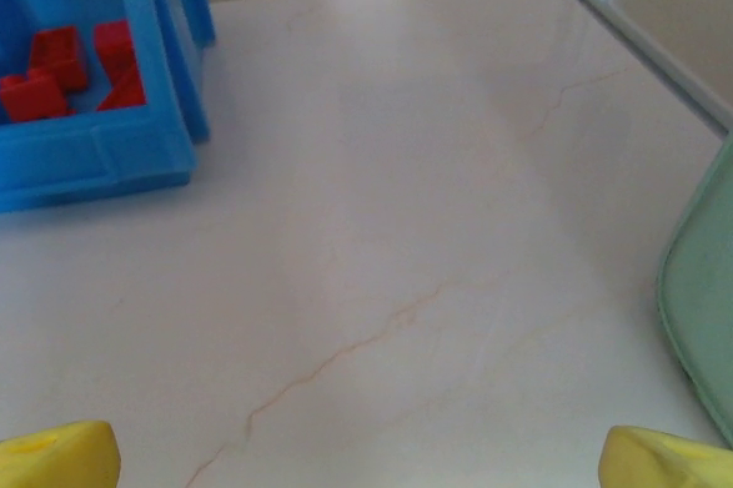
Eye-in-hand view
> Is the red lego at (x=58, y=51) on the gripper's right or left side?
Left
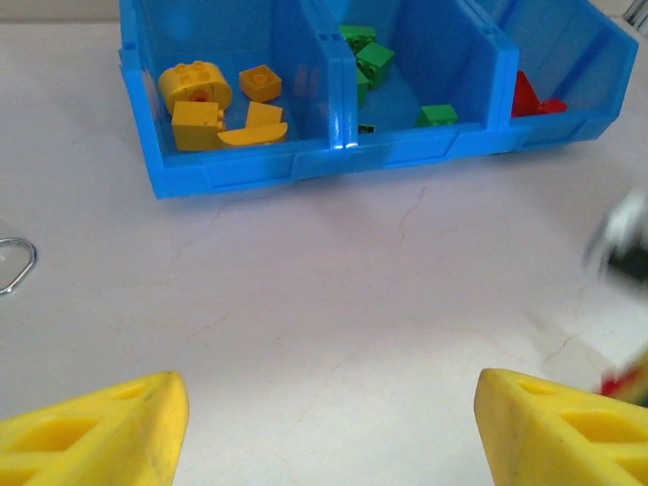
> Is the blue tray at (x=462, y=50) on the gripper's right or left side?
Right
